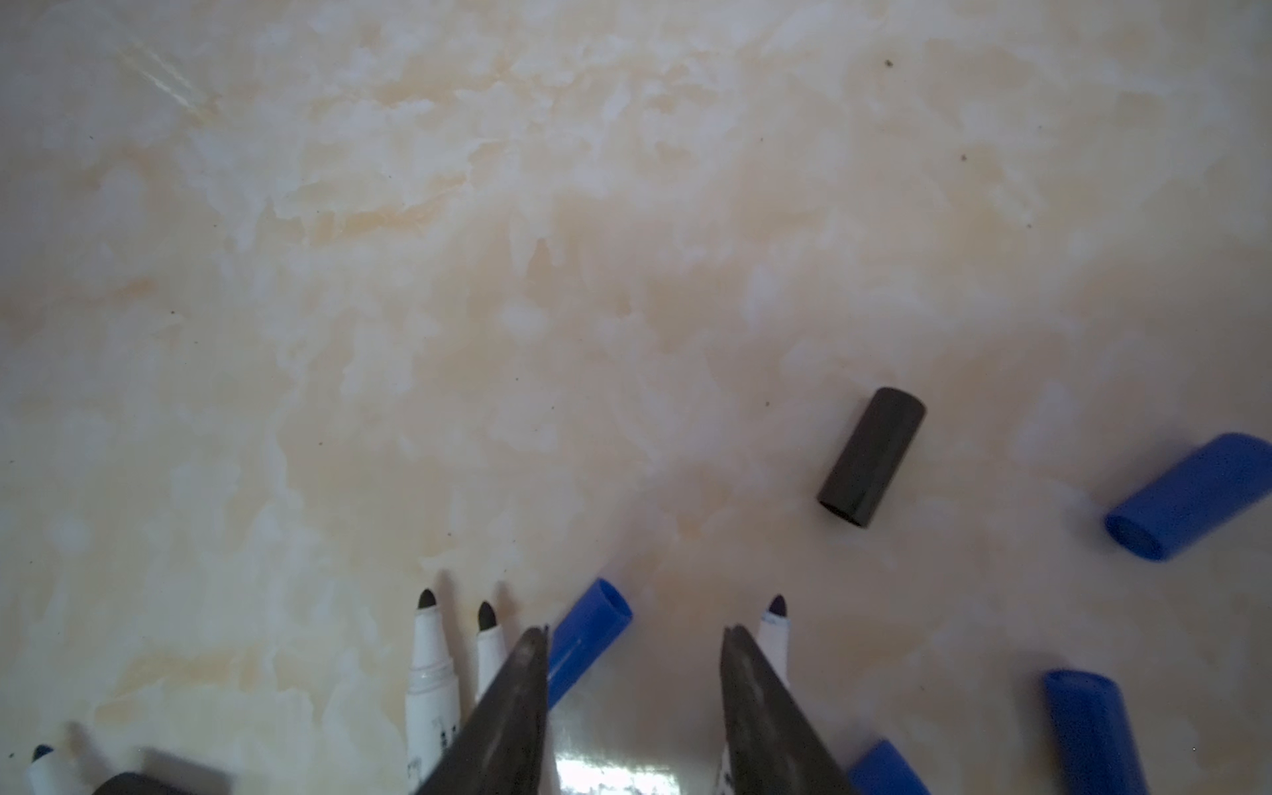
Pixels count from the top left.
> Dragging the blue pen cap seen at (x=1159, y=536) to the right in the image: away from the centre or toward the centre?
away from the centre
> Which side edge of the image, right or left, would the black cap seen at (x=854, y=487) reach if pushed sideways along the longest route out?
left
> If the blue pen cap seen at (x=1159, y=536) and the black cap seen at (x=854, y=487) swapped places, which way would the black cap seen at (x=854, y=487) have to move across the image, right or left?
right
